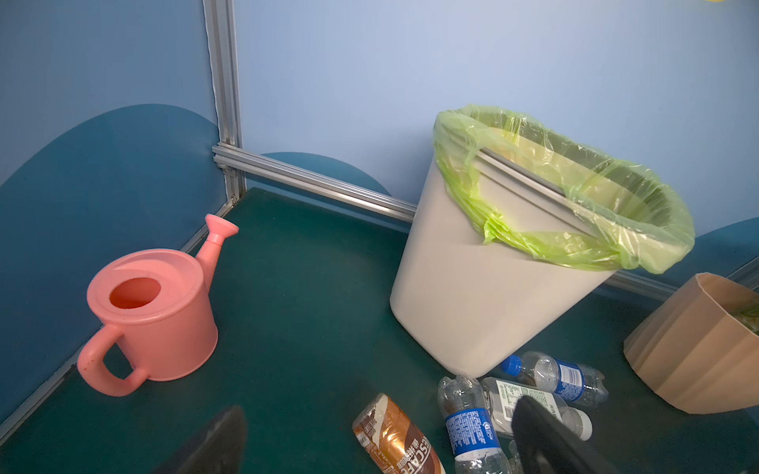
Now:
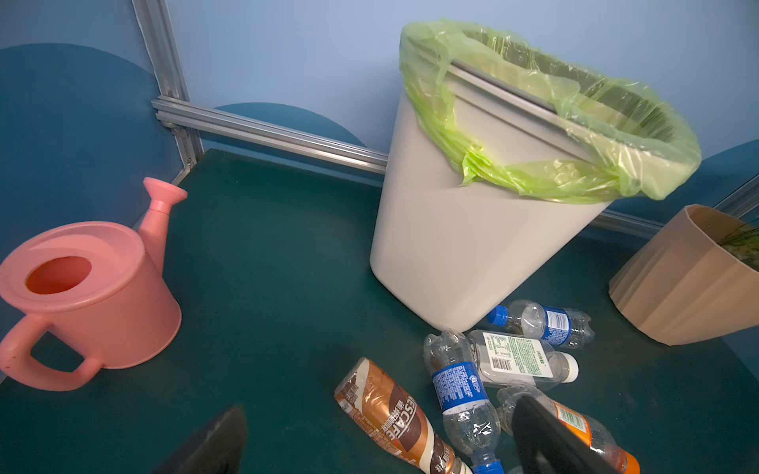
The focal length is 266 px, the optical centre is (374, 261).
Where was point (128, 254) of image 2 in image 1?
[191, 280]
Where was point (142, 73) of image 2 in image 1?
[210, 124]
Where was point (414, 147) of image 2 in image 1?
[440, 206]
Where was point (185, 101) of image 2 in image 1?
[239, 147]
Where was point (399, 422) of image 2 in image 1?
[413, 461]
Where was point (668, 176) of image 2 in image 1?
[664, 255]
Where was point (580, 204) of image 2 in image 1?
[588, 271]
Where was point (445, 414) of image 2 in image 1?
[457, 459]
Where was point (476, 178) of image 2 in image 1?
[495, 239]
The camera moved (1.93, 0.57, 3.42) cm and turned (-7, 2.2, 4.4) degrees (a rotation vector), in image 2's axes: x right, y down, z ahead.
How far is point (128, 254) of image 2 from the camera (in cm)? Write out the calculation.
Same point in image 1: (191, 280)
Lens distortion: small
Without the rotation = (191, 280) rotated by (7, -2.2, -4.4) degrees = (177, 262)
Parallax in x = 177 − 128 = 49 px
Pixels from centre = 177 − 374 = -197 px
Depth = (focal length × move right − pixels from centre × move ahead) ÷ parallax = (266 × 1.93 − (-197) × 3.42) ÷ 49 = (513.38 − (-673.74)) ÷ 49 = 1187.12 ÷ 49 = 24.2 cm
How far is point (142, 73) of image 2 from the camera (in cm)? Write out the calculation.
Same point in image 1: (210, 124)
Lens distortion: small, but non-square pixels can throw off triangulation
Depth ≈ 41.7 cm
